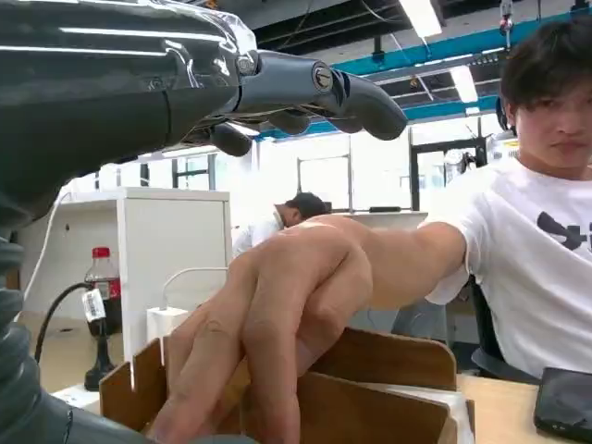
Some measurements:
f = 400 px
The spot at (x=508, y=300) or the spot at (x=354, y=349), farther from camera?
1) the spot at (x=354, y=349) 2) the spot at (x=508, y=300)
Answer: 2
The spot at (x=522, y=201) or the spot at (x=210, y=279), farther from camera?
1) the spot at (x=522, y=201) 2) the spot at (x=210, y=279)
Answer: 1
Range to the spot at (x=523, y=238)?
1) 17.6 centimetres 2) 128.0 centimetres 3) 34.0 centimetres 4) 66.0 centimetres
Answer: 4
How long would a straight line from the spot at (x=548, y=226) to the spot at (x=508, y=300) be?
1) 14.4 centimetres 2) 34.5 centimetres 3) 22.3 centimetres 4) 53.3 centimetres
Answer: 1
In this picture, how far from the camera is the spot at (x=548, y=226)?
1) 65.9 centimetres 2) 30.5 centimetres
Answer: 1
What's the distance to the spot at (x=541, y=251) from the camera position?
1) 18.4 centimetres 2) 64.7 centimetres 3) 34.5 centimetres
Answer: 2
